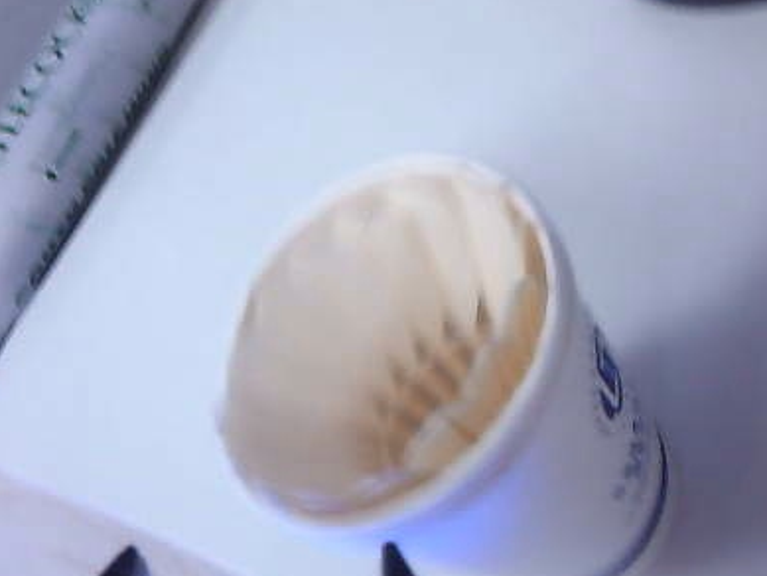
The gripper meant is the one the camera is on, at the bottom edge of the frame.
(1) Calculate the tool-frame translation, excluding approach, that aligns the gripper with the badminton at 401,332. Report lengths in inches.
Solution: right: 0.7 inches; down: 1.2 inches
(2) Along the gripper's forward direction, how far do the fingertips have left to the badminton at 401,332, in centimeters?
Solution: 7.6 centimeters
